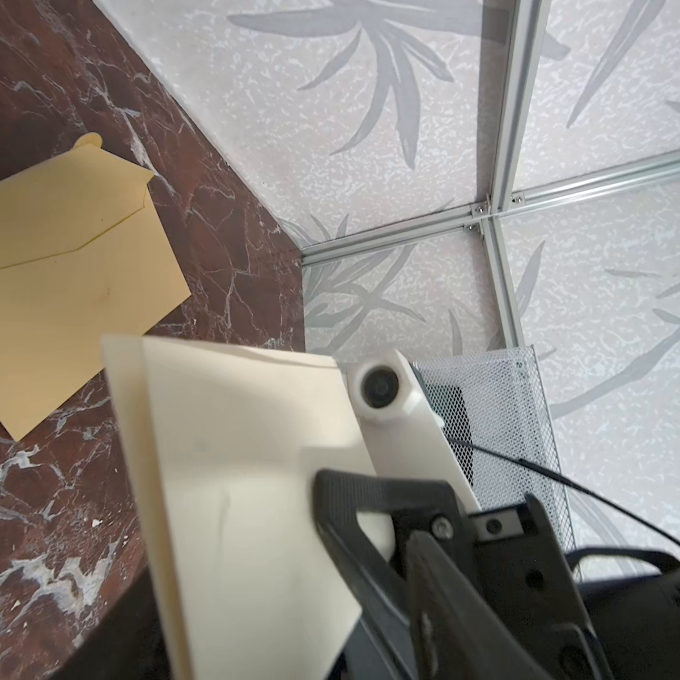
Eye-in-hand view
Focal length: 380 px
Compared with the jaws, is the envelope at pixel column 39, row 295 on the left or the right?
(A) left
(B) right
A
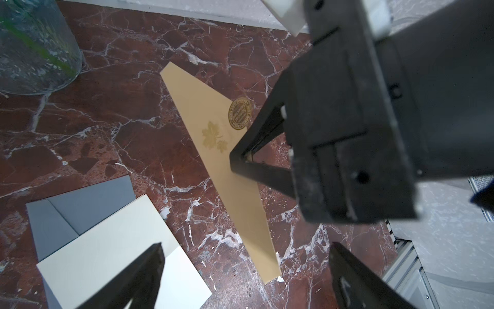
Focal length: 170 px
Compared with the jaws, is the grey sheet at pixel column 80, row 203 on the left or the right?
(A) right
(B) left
B
